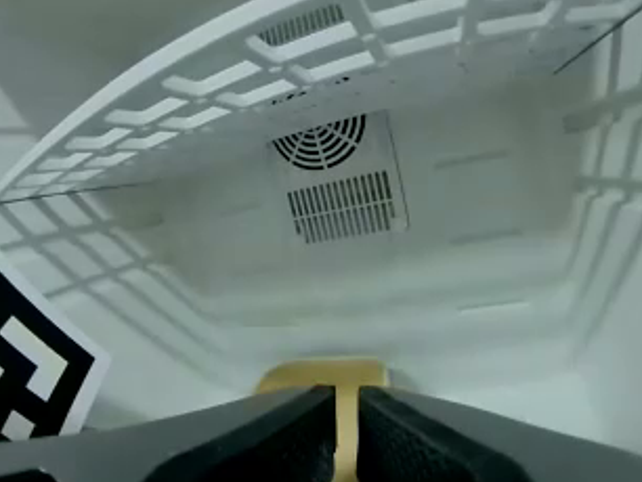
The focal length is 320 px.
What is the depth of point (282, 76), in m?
0.118
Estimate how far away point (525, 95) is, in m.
0.210
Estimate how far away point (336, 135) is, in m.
0.246
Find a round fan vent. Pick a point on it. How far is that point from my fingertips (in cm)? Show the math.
Where the fingertips would meet: at (326, 383), depth ≈ 10.7 cm
Round fan vent: at (317, 147), depth ≈ 25.3 cm
Forward = object depth − fingertip depth = 25.3 − 10.7 = 14.6 cm
Right of the fingertips ≈ -1.6 cm
Down from the fingertips ≈ -12.4 cm
Straight-line distance = √(forward² + right² + down²) = √(14.6² + (-1.6)² + (-12.4)²) = 19.2 cm
